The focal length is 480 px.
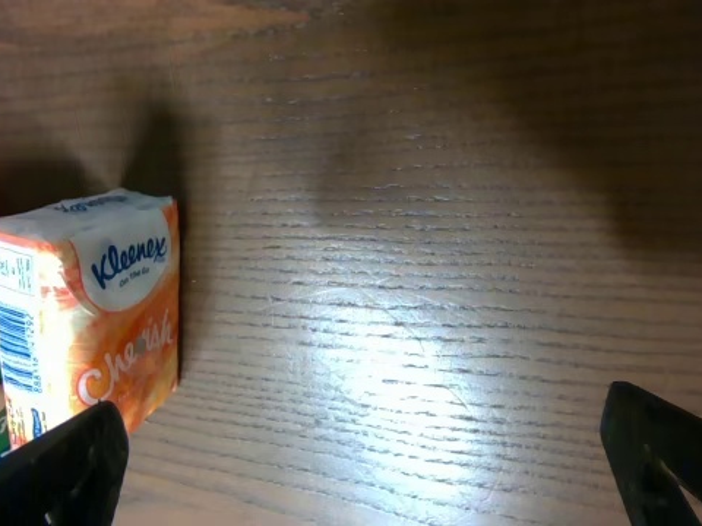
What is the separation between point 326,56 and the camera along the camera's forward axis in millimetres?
130

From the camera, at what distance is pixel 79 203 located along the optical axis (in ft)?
0.443

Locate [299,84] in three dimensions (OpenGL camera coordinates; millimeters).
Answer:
(-15, 51, -135)

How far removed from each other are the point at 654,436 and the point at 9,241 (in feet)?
0.460

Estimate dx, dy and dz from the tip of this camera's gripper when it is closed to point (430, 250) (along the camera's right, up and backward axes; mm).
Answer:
(24, 38, -44)

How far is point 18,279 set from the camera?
11.4 cm

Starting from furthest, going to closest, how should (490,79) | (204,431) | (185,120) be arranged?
1. (204,431)
2. (185,120)
3. (490,79)

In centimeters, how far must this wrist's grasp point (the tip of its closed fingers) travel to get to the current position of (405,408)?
6.6

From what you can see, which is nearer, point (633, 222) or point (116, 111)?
point (633, 222)

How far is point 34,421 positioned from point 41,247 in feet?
0.170

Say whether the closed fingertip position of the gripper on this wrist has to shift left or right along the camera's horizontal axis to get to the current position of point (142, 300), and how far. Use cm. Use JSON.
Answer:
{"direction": "left", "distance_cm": 6.2}

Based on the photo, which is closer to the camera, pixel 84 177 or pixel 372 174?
pixel 372 174

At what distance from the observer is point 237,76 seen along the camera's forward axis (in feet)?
0.454

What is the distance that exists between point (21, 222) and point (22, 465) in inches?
2.72

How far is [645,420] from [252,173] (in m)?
0.118

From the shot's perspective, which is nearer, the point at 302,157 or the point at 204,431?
the point at 302,157

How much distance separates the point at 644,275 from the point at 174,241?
138 mm

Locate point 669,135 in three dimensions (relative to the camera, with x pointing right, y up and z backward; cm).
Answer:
(7.9, 3.2, -11.6)

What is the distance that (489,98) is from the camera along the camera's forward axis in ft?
0.405

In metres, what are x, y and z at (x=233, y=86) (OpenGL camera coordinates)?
(-0.035, 0.052, -0.140)

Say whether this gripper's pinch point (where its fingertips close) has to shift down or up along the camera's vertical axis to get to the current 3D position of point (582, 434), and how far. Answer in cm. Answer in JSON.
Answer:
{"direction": "down", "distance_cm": 1.8}

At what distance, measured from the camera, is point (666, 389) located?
13.4cm

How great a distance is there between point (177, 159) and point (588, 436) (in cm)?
15.4

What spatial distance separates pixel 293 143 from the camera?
14.0cm

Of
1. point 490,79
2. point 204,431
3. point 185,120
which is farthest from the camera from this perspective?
point 204,431

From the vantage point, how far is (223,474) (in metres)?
0.187

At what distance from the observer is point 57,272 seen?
113 millimetres
